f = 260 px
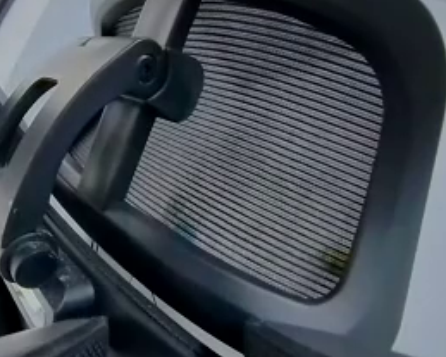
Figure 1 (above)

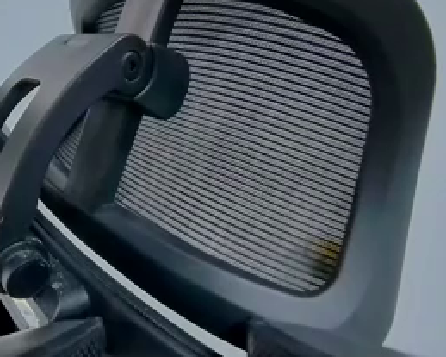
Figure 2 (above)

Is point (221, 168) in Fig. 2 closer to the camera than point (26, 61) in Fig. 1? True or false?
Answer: true
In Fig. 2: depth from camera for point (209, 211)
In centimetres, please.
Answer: 11.4 centimeters
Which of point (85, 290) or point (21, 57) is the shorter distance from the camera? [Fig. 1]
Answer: point (85, 290)
